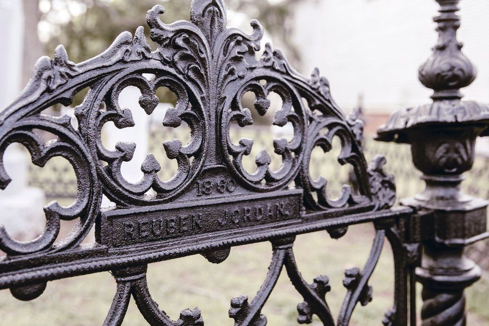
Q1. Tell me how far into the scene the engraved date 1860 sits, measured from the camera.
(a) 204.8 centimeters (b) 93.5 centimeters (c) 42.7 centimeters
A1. (b)

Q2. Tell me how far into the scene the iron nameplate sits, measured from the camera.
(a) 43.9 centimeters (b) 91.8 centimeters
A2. (b)

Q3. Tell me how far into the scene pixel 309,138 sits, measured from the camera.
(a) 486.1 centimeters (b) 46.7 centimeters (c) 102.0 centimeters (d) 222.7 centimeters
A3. (c)

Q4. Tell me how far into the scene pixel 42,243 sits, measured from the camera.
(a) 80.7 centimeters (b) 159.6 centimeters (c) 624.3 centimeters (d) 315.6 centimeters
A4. (a)

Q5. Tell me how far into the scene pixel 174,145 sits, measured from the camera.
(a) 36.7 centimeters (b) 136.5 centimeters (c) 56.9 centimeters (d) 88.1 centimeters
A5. (d)

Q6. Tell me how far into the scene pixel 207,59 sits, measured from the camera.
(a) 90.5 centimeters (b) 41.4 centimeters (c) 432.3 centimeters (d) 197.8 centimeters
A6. (a)

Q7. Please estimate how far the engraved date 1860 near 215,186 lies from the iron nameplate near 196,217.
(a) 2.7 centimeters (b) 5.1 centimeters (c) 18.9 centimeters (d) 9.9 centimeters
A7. (b)

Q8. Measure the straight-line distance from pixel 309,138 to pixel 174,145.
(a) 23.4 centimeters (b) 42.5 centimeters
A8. (a)

